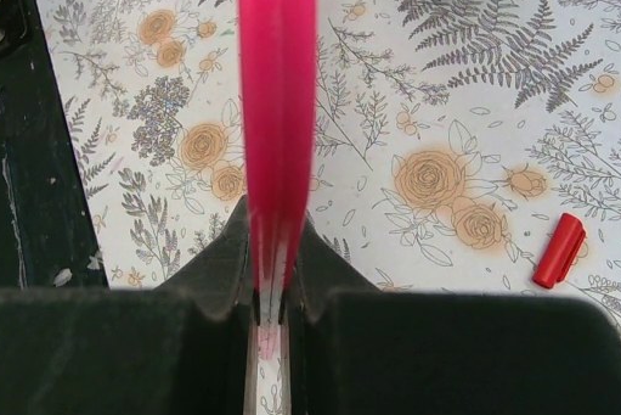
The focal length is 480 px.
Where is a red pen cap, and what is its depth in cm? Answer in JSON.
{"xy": [566, 239], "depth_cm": 25.7}
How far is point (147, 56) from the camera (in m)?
0.44
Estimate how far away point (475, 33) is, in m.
0.34
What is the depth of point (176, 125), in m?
0.39
